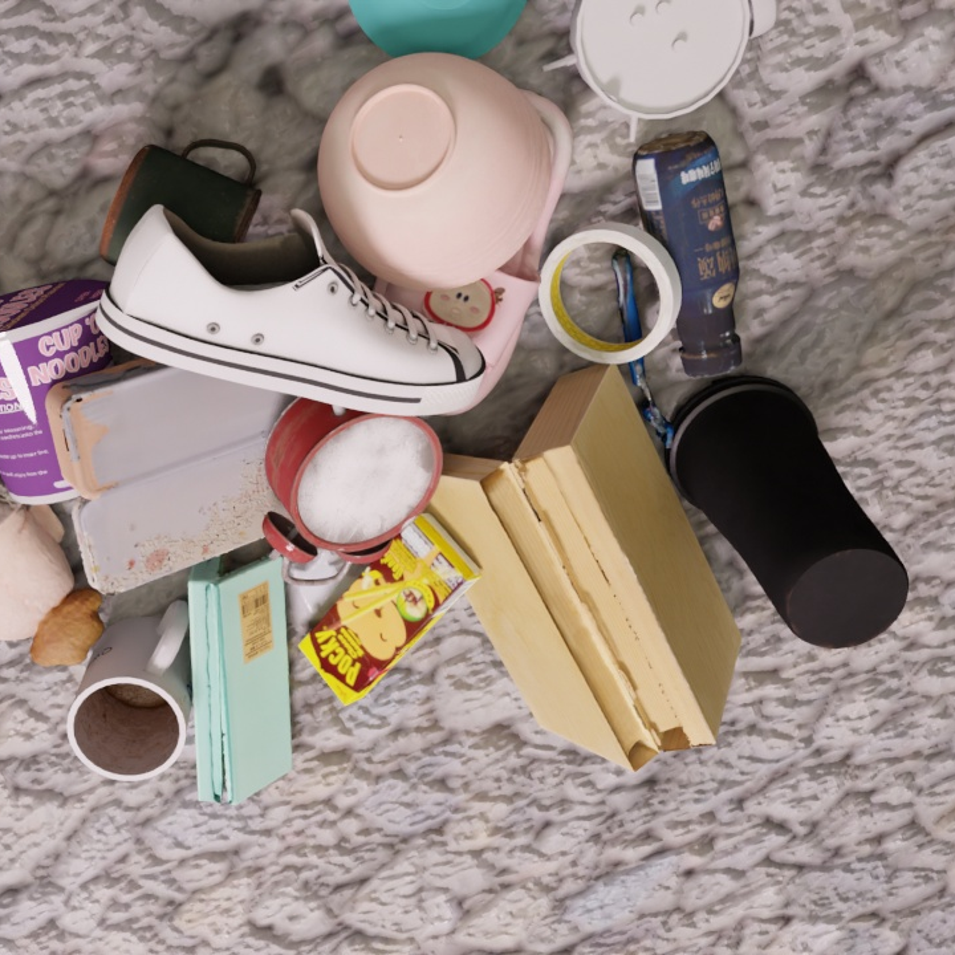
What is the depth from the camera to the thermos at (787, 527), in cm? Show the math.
Edges: (704, 385), (871, 639)
Real span across the line of sight ≈ 19.8 cm
Apparent span = √((871 − 704)² + (639 − 385)²) = 304 px
Focal length ≈ 1220 px
Distance = focal length × real span / apparent span = 1220 × 19.8 / 304 = 79.5 cm
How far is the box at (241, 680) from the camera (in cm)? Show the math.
Edges: (218, 557), (228, 803)
Real span across the line of sight ≈ 18.2 cm
Apparent span = √((228 − 218)² + (803 − 557)²) = 246 px
Distance = focal length × real span / apparent span = 1220 × 18.2 / 246 = 90.3 cm
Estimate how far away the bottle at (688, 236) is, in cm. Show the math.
Edges: (670, 134), (715, 376)
Real span across the line of sight ≈ 16.5 cm
Apparent span = √((715 − 670)² + (376 − 134)²) = 246 px
Distance = focal length × real span / apparent span = 1220 × 16.5 / 246 = 81.8 cm
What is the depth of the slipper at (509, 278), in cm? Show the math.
Edges: (567, 118), (420, 312)
Real span across the line of sight ≈ 16.2 cm
Apparent span = √((567 − 420)² + (312 − 118)²) = 243 px
Distance = focal length × real span / apparent span = 1220 × 16.2 / 243 = 81.3 cm
